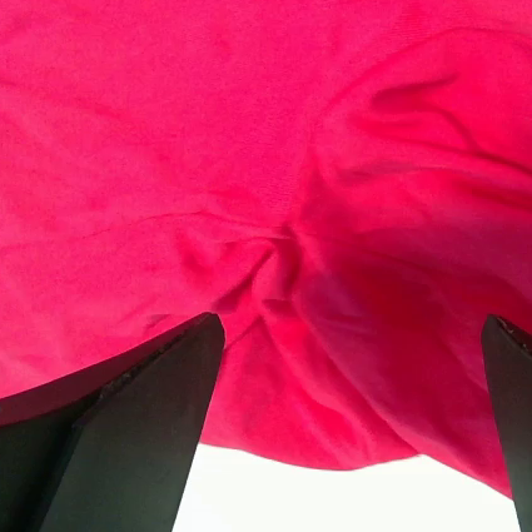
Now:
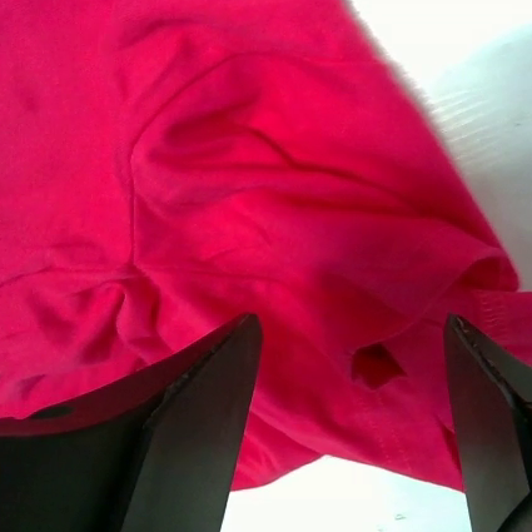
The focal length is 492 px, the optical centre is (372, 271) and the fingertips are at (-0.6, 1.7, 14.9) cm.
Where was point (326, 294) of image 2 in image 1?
[478, 294]
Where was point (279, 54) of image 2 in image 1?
[504, 34]
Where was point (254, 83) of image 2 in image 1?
[468, 60]
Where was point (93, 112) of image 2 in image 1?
[292, 64]
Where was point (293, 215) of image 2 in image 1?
[465, 206]
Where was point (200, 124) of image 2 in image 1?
[400, 95]
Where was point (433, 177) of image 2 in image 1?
out of view
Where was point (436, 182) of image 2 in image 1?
out of view
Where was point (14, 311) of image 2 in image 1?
[158, 246]
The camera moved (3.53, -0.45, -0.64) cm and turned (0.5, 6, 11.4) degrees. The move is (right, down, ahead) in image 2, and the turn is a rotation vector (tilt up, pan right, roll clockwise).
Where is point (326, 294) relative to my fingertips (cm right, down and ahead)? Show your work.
Match in image 1: (478, 294)
Lens distortion: small
With the camera's turn undone = (478, 294) rotated by (-0.5, -6, -11.4) degrees = (428, 282)
Parallax in x = 428 - 326 = 102 px
Pixels from centre = 428 - 372 = 56 px
Depth = (focal length * move right - pixels from centre * move ahead) / parallax = (492 * 3.53 - 56 * (-0.64)) / 102 = (1736.76 - (-35.84)) / 102 = 1772.6 / 102 = 17.4 cm
Right of the camera = (x - centre x) * depth / focal length = (326 - 372) * 17.4 / 492 = -1.6 cm
Down from the camera = (y - centre y) * depth / focal length = (294 - 271) * 17.4 / 492 = 0.8 cm
From the fingertips = (right, down, depth) - fingertips = (-1.6, 0.8, 17.4) - (-0.6, 1.7, 14.9) = (-1.0, -0.9, 2.5) cm
If I closed now, would that point be between the fingertips? no
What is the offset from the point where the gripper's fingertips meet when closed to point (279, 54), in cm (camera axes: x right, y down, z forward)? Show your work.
Match in image 1: (504, 34)
Lens distortion: small
With the camera's turn undone = (504, 34) rotated by (-0.5, -6, -11.4) degrees = (402, 27)
Parallax in x = 402 - 279 = 123 px
Pixels from centre = 402 - 372 = 30 px
Depth = (focal length * move right - pixels from centre * move ahead) / parallax = (492 * 3.53 - 30 * (-0.64)) / 123 = (1736.76 - (-19.2)) / 123 = 1755.96 / 123 = 14.3 cm
Right of the camera = (x - centre x) * depth / focal length = (279 - 372) * 14.3 / 492 = -2.7 cm
Down from the camera = (y - centre y) * depth / focal length = (54 - 271) * 14.3 / 492 = -6.3 cm
From the fingertips = (right, down, depth) - fingertips = (-2.7, -6.3, 14.3) - (-0.6, 1.7, 14.9) = (-2.1, -8.0, -0.6) cm
If I closed now, would that point be between the fingertips? no
